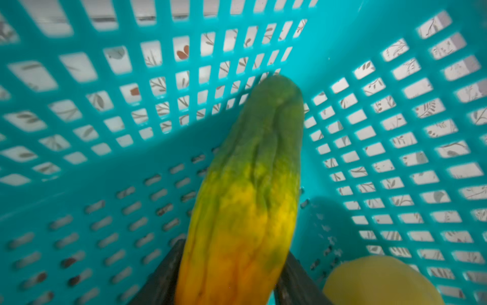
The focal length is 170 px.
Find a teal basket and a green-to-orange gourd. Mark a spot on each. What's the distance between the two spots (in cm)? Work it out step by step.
Teal basket: pixel (127, 80), depth ≈ 6.1 cm
Green-to-orange gourd: pixel (242, 224), depth ≈ 6.3 cm
Difference across the image ≈ 6.4 cm
Depth difference = 6.3 - 6.1 = 0.2 cm
Total distance = √(difference across the image² + depth difference²) = √(6.4² + 0.2²) = 6.4 cm
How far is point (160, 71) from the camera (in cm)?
6.5
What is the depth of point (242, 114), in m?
0.094
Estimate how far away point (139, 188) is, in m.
0.097
